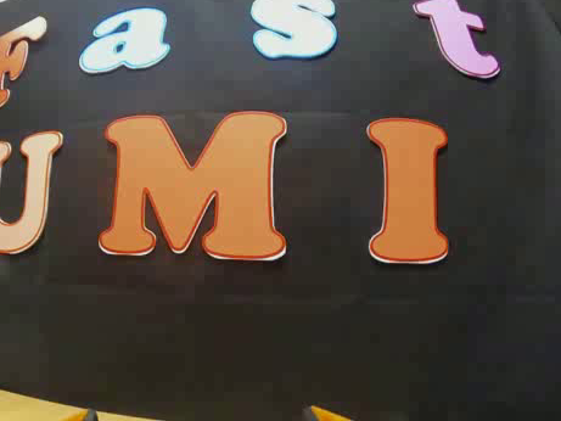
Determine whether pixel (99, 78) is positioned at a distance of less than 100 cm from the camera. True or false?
True
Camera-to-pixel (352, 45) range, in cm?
About 70.9 cm
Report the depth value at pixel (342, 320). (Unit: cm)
About 63.3 cm
